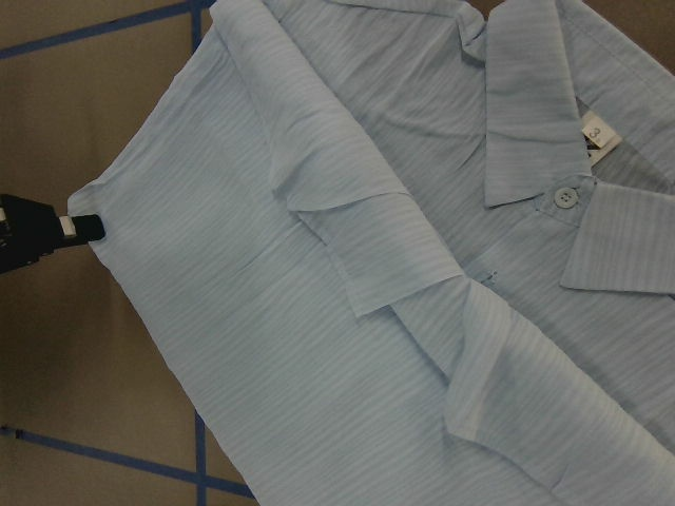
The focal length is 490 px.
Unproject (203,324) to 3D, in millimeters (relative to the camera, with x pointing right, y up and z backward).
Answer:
(-110, -59, -395)

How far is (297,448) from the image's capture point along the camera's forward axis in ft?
1.204

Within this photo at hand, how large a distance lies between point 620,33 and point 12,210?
16.04 inches

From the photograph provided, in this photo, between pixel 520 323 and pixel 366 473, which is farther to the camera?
pixel 366 473

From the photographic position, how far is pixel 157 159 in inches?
16.09

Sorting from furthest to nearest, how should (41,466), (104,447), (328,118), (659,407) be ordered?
1. (41,466)
2. (104,447)
3. (328,118)
4. (659,407)

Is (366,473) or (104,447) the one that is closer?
(366,473)

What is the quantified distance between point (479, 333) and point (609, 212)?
0.103 metres

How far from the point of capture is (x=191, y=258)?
0.398 meters

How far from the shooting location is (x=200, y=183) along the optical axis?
0.394 m

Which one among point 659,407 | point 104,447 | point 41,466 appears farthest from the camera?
point 41,466

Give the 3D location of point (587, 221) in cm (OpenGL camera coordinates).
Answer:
(14.7, 1.7, -28.7)

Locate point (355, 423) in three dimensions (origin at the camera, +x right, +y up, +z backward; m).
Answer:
(0.012, -0.123, -0.348)

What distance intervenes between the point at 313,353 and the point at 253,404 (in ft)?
0.224

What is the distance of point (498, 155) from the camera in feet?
0.994

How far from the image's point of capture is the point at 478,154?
0.309 m

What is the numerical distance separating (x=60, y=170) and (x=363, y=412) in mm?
356

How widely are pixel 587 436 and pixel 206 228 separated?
0.989 ft

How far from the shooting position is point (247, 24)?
0.365 m

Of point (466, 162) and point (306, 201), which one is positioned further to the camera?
point (306, 201)

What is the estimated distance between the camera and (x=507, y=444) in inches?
12.03

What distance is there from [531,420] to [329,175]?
202 millimetres

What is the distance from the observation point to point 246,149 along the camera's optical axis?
377 mm
